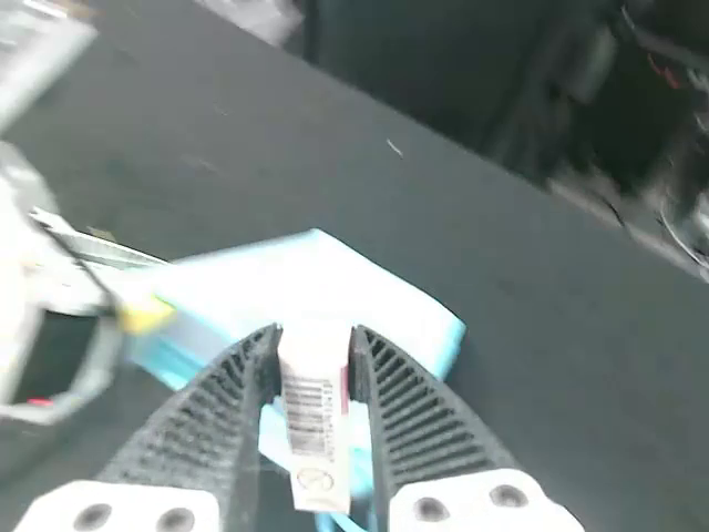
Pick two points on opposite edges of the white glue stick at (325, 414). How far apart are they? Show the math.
True span ≈ 1.6 cm
Edge pixels: (285, 414), (348, 415)
Span in pixels = √((348 - 285)² + (415 - 414)²) = 63 px
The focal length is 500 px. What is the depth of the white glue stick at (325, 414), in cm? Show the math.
Depth = focal length × true span / span in pixels = 500 × 1.6 / 63 = 12.7 cm
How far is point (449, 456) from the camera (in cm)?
8.7
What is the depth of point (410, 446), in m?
0.091
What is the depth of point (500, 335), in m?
0.360
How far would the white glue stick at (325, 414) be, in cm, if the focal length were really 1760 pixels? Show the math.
Depth = focal length × true span / span in pixels = 1760 × 1.6 / 63 = 44.7 cm
